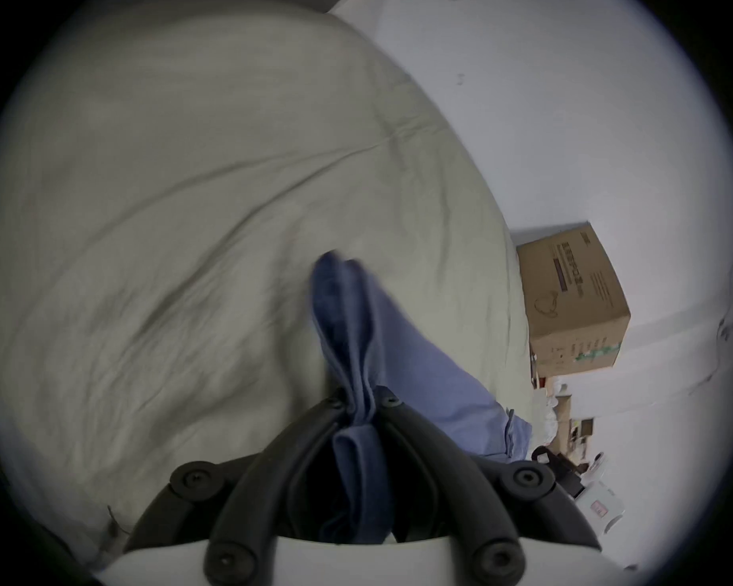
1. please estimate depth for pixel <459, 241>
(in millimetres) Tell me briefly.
338 mm, roughly.
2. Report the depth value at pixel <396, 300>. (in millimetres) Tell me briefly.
Around 189 mm.
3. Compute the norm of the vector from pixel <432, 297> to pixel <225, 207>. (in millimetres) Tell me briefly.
Around 205 mm.
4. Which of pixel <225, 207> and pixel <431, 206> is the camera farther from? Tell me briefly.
Pixel <431, 206>.
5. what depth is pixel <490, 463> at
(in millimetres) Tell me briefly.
Close to 53 mm.
